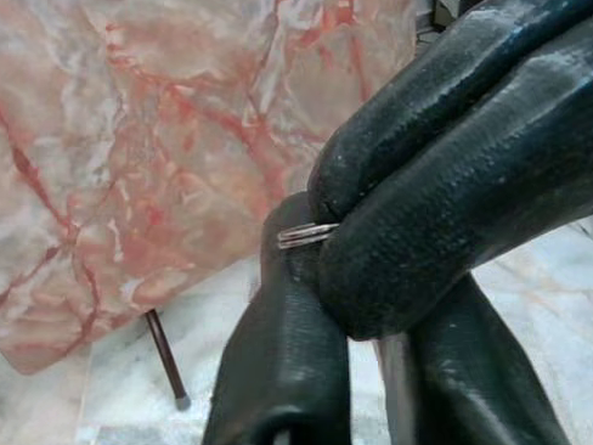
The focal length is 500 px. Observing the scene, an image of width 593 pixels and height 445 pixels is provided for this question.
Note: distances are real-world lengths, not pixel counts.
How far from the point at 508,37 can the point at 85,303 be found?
0.810 meters

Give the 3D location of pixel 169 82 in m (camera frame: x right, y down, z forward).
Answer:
(-0.177, -0.197, 0.694)

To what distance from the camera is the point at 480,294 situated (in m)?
0.068

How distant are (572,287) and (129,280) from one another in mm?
939

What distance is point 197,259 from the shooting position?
863 mm

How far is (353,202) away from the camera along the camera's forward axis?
0.069 meters

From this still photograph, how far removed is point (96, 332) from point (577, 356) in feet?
2.968

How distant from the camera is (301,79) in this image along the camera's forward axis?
0.829 meters

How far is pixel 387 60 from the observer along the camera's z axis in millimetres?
930

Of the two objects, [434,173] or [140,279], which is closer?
[434,173]

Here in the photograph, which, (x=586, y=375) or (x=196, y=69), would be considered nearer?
(x=196, y=69)

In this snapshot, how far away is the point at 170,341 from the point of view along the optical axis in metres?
1.082

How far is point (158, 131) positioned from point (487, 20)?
698mm

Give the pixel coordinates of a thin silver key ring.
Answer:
[306, 235]

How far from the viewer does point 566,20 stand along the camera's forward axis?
0.061 metres

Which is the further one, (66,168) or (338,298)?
(66,168)

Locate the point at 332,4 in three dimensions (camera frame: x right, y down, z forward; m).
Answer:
(0.060, -0.362, 0.802)

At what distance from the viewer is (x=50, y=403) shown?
0.996m
